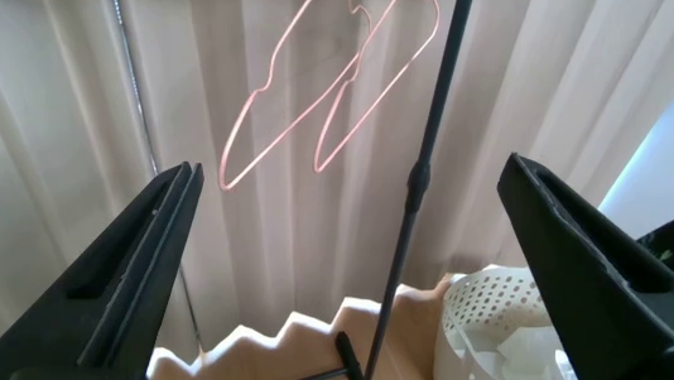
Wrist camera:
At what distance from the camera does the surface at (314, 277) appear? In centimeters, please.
126.3

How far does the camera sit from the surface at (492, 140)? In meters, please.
1.106

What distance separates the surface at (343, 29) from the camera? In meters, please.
0.767

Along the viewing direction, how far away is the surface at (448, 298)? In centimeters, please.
118.8

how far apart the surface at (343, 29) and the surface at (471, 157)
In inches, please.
21.3

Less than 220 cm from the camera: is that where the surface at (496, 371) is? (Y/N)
Y

